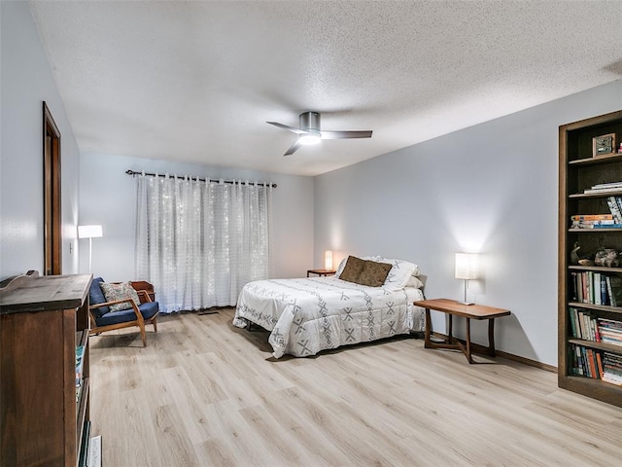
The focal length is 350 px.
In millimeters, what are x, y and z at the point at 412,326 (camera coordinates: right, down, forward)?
(1285, 1175, 4492)

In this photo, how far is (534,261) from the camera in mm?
3494

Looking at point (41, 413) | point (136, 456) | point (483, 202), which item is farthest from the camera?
point (483, 202)

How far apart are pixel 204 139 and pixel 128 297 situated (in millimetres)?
2178

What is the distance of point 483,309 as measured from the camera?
3.65m

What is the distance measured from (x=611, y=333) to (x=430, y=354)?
1.61 m

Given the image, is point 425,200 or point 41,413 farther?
point 425,200

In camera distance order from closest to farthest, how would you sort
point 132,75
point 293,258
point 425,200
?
point 132,75
point 425,200
point 293,258

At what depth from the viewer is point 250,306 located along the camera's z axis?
4539 mm

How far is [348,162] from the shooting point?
5973 mm

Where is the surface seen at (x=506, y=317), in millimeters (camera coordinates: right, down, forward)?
(2047, 879, 3711)

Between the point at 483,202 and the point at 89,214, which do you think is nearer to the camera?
the point at 483,202

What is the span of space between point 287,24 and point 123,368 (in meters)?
3.32

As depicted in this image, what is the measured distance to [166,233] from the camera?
575cm

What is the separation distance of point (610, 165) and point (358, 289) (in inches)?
108

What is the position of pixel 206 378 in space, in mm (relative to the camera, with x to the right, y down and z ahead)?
(-941, 1308, 3195)

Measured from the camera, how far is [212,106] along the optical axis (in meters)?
3.40

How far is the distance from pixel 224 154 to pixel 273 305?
2.57 m

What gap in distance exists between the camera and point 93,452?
6.57 feet

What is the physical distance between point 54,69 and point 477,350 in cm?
471

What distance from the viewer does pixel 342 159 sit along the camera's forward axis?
18.6 ft

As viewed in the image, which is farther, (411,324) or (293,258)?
(293,258)

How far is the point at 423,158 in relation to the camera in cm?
471
